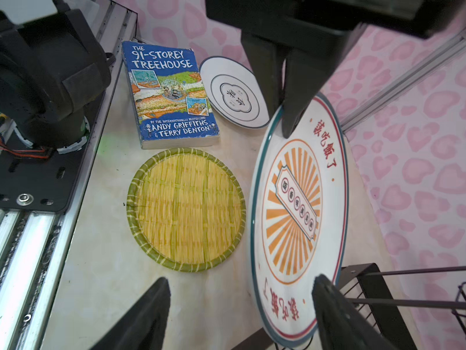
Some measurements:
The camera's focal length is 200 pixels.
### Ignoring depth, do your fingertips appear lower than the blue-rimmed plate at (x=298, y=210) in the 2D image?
yes

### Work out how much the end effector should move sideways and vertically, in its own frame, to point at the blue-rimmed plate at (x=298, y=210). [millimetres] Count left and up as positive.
(-58, -24)

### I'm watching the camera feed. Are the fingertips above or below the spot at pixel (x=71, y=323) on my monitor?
above

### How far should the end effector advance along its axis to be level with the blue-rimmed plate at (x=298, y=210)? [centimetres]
9.0

